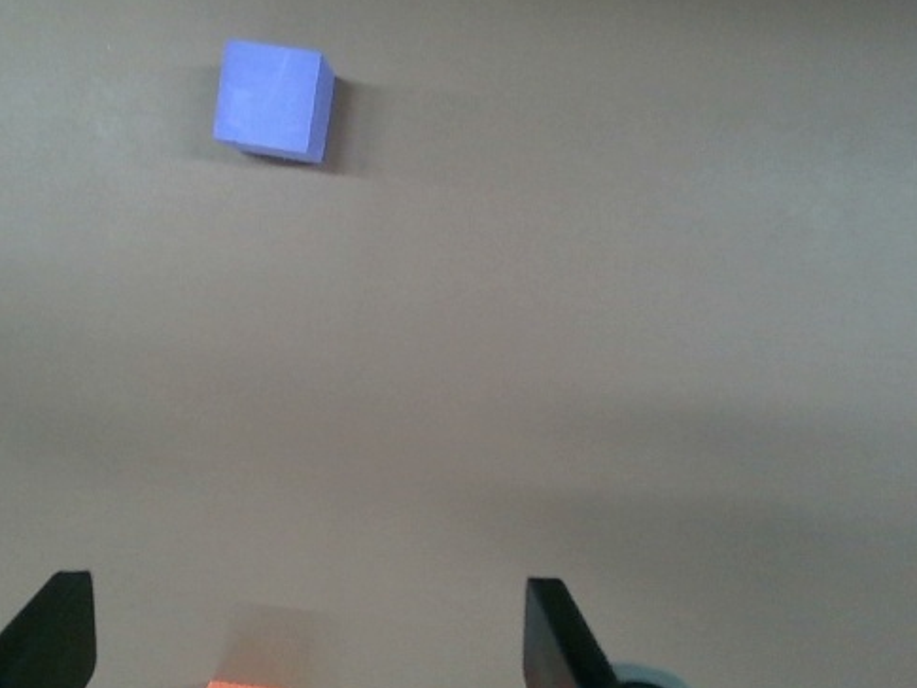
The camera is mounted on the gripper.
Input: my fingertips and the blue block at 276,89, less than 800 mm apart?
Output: Yes
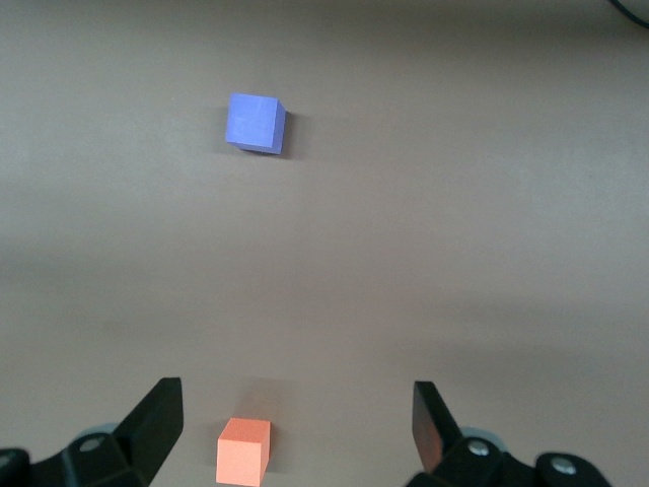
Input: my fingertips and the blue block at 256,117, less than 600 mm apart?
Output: Yes
